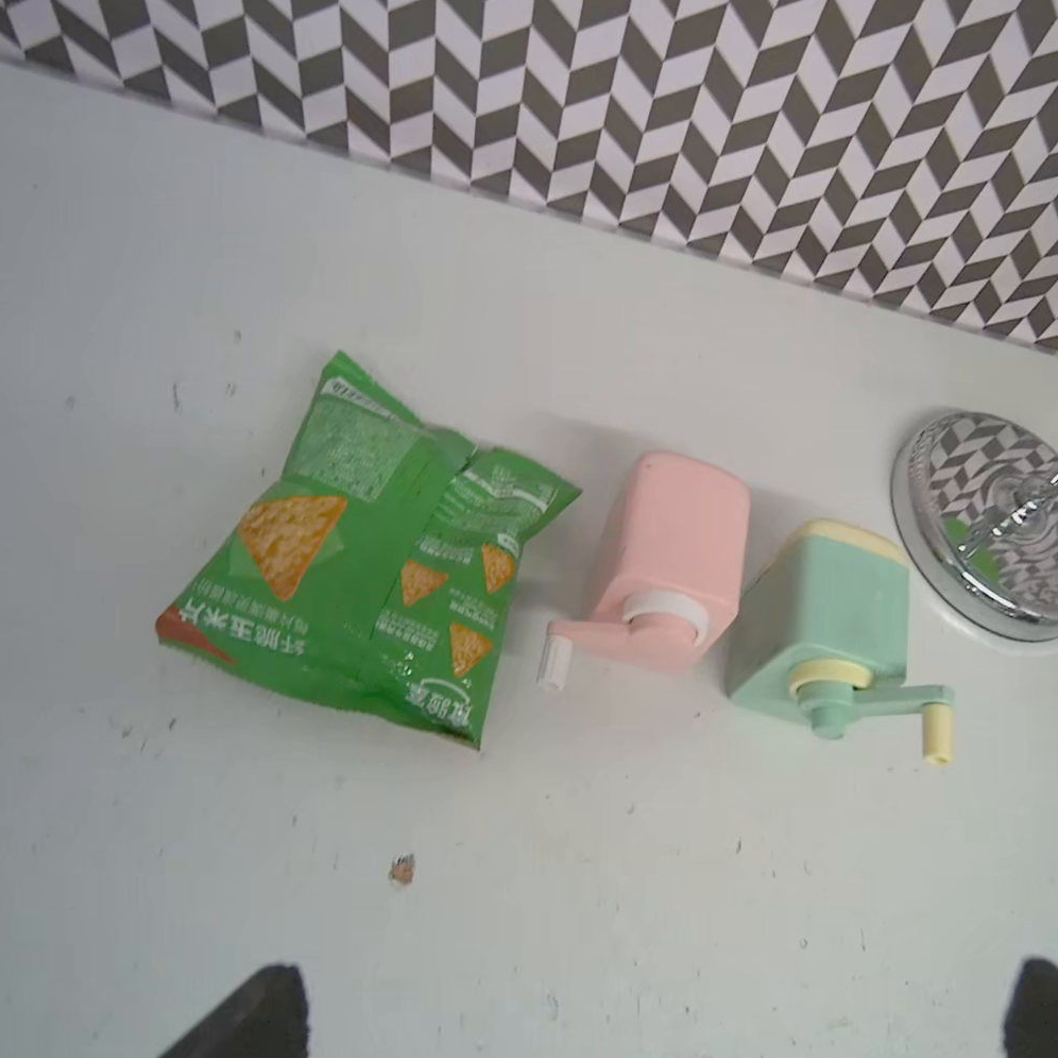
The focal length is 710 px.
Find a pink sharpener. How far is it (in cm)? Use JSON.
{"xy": [676, 541], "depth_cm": 29.8}
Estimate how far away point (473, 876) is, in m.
0.296
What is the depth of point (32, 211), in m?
0.380
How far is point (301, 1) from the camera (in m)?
0.380
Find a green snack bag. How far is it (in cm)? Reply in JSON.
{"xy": [362, 551], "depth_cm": 29.6}
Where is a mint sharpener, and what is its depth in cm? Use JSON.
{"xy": [824, 620], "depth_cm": 29.6}
